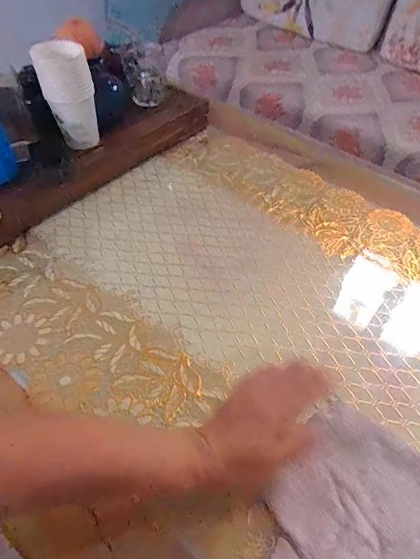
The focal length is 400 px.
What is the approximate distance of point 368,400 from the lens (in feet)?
1.469

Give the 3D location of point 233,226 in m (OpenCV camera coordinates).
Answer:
(0.040, -0.086, 0.640)

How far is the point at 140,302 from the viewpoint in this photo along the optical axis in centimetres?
54.3

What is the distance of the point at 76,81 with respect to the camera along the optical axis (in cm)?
60.1

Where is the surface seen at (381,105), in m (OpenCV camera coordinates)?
(0.494, -0.500, 1.105)

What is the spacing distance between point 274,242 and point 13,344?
38.7cm

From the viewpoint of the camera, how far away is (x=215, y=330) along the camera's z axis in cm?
51.1

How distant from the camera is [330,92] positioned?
3.796 feet

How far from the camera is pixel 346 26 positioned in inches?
52.23

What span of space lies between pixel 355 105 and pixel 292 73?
9.44 inches

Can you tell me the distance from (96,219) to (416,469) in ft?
1.791

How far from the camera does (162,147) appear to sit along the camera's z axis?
74.0cm

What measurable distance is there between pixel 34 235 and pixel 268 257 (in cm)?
35.1

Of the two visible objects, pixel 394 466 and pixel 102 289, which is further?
pixel 102 289

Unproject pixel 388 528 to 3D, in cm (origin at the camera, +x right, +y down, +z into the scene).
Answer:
(16.5, 22.9, 35.1)

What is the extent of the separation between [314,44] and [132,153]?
3.397ft

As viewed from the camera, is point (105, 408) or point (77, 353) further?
point (77, 353)

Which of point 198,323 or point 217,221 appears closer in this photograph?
point 198,323

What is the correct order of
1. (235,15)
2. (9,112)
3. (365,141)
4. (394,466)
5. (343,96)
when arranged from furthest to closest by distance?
(235,15)
(343,96)
(365,141)
(9,112)
(394,466)

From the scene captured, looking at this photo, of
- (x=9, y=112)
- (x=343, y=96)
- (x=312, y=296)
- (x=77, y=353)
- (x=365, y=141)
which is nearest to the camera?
(x=77, y=353)

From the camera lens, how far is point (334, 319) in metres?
0.525

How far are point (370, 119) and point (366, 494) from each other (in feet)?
3.250

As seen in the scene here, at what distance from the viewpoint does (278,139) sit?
77.2cm
